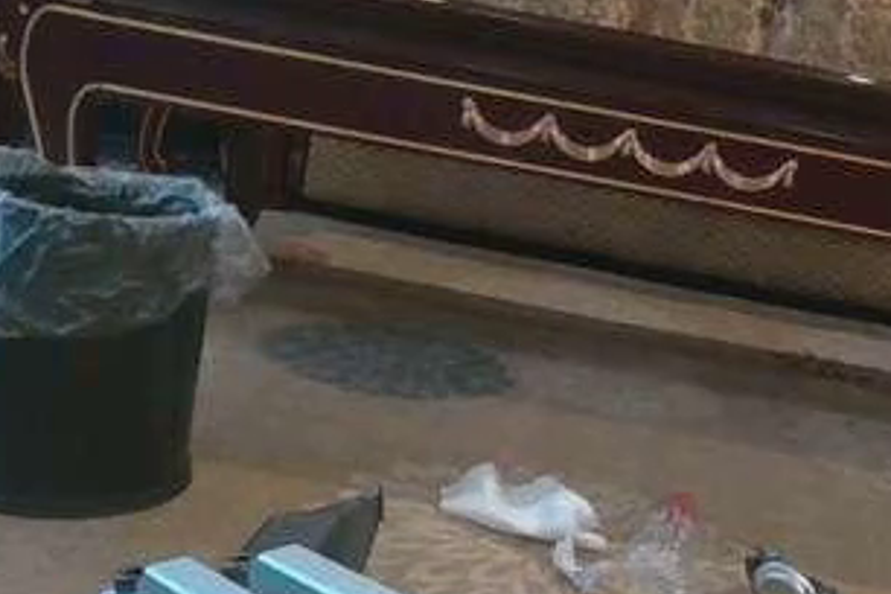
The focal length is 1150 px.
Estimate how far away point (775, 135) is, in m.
1.527
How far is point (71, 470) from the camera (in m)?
0.963
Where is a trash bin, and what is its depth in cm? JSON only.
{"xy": [77, 275], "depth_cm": 92.3}
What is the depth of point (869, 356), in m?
2.340
